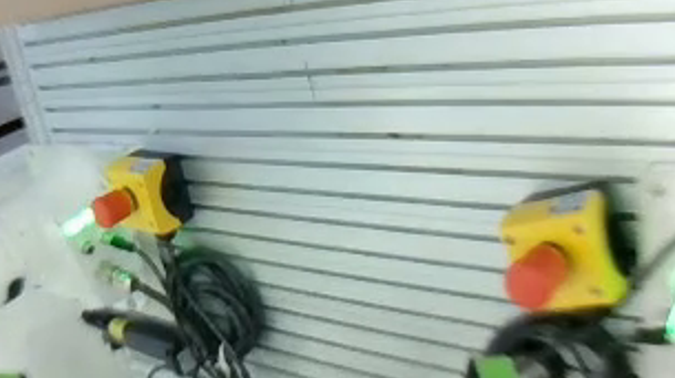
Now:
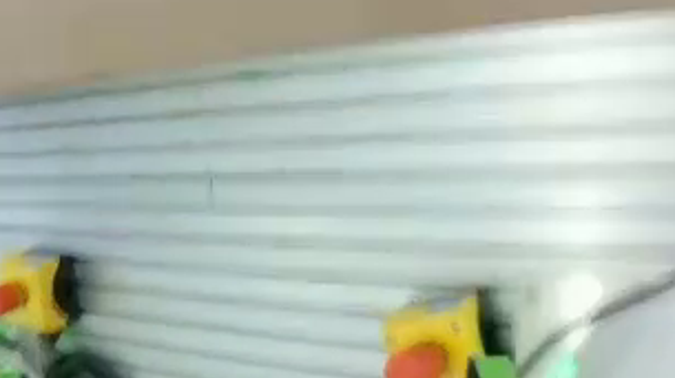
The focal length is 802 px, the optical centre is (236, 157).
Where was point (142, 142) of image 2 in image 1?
[238, 39]
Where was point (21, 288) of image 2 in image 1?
[129, 195]
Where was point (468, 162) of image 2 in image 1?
[584, 52]
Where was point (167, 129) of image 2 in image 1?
[262, 25]
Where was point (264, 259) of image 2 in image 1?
[377, 154]
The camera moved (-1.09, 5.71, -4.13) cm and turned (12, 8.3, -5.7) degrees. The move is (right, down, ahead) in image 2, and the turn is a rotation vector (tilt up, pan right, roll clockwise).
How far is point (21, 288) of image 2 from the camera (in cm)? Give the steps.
Same point in image 1: (129, 195)
Lens distortion: too large to triangulate
Estimated depth ~ 86.6 cm
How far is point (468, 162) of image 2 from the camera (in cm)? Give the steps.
Same point in image 1: (584, 52)
Lens distortion: too large to triangulate
Estimated depth ~ 60.3 cm
